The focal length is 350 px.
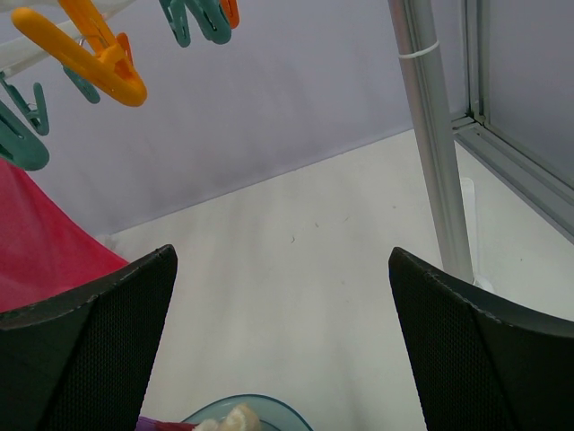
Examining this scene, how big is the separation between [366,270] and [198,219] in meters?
0.350

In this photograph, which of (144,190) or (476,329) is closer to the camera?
(476,329)

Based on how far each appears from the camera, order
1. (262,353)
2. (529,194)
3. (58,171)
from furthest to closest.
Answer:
(58,171) > (529,194) > (262,353)

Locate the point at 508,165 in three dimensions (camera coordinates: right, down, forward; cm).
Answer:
(32.0, -7.2, 50.6)

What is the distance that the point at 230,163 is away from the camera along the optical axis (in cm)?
68.7

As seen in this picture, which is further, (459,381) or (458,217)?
(458,217)

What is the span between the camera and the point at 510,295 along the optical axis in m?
0.336

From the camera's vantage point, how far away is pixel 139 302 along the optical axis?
0.369 feet

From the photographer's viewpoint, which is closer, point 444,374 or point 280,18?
point 444,374

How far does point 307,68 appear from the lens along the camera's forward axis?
0.599 meters

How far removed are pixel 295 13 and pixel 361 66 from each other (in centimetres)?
14.1

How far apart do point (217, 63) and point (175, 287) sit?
0.370 metres

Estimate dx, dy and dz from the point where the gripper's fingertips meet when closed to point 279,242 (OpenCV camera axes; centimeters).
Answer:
(-1.0, 2.3, 36.8)

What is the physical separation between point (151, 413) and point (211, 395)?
69 millimetres

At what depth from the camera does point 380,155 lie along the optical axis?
2.005 ft

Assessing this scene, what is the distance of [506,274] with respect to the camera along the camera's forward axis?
35.5cm

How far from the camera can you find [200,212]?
668mm

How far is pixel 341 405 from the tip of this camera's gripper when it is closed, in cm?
22.6

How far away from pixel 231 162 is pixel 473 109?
0.464m

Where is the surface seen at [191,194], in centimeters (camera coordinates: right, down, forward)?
(-19.8, -4.2, 71.9)

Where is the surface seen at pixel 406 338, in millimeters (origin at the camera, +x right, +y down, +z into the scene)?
(44, 46, 130)

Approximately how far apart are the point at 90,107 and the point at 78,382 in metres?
0.647

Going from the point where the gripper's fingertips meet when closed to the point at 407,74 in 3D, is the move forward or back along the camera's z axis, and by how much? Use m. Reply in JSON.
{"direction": "forward", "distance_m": 0.060}

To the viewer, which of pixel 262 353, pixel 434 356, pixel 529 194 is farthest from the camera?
pixel 529 194

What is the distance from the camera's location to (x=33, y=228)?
1.732 ft

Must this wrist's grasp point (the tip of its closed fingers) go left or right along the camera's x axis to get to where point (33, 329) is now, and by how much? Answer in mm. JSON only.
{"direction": "left", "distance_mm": 46}

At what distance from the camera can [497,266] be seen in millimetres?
365
